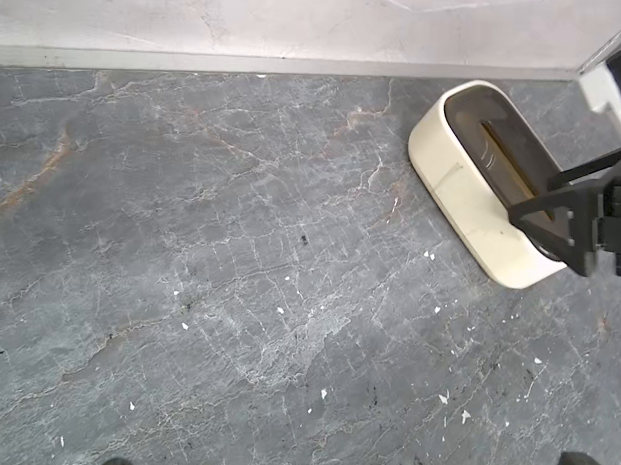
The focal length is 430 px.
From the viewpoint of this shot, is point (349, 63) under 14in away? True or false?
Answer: False.
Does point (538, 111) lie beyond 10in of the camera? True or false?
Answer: True.
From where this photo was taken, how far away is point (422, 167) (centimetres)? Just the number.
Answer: 44.0
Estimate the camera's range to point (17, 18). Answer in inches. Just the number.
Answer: 14.3
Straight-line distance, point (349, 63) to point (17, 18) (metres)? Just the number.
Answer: 0.307
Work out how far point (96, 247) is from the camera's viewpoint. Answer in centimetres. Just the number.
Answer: 32.1
